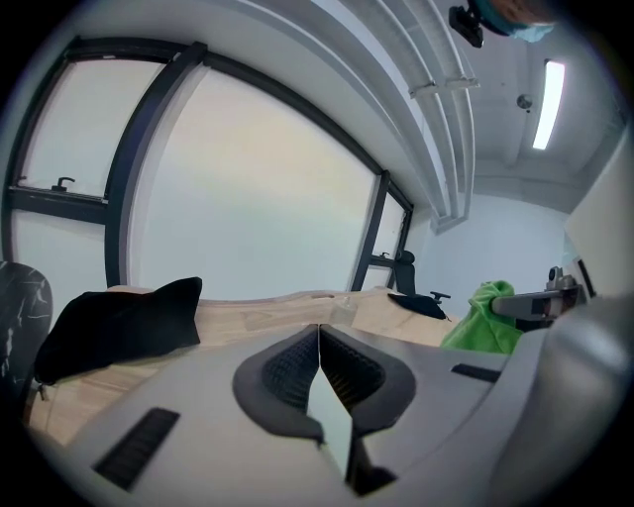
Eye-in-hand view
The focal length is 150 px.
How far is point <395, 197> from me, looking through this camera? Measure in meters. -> 1.490 m
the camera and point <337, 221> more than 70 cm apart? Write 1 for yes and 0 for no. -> 1
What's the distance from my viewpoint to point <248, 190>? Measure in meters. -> 0.693 m
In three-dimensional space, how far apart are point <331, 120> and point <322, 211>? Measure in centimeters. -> 62.8 cm
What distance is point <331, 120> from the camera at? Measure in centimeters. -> 78.7 cm
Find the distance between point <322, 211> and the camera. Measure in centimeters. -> 101.1 cm
